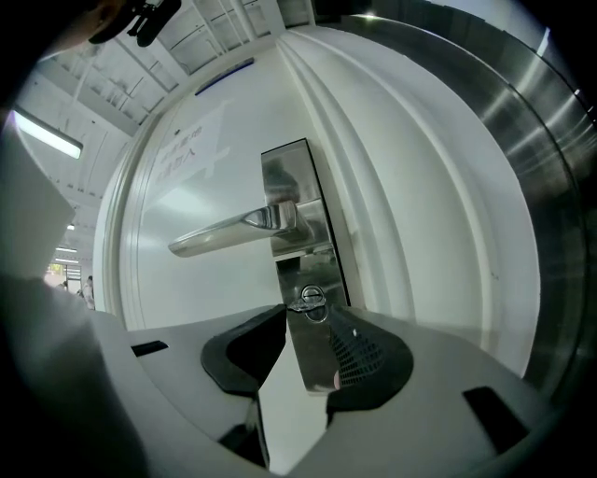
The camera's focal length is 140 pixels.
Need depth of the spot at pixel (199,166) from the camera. ~0.23 metres
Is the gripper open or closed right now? Mostly closed, with a small gap
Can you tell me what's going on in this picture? A gripper with dark fingertips is reaching toward the lock on a white door, just below a shiny metal lever handle. A paper notice is stuck to the door, and a white ceiling with strip lights is visible on the left. A brushed metal surface curves along the right side.
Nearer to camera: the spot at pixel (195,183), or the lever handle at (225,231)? the lever handle at (225,231)
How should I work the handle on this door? Grip the lever toward its free end and press it down gently, without forcing it if it's locked.
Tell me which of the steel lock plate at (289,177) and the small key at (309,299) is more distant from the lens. the steel lock plate
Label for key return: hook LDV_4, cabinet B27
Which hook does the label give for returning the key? The label says the key goes on hook LDV_4.
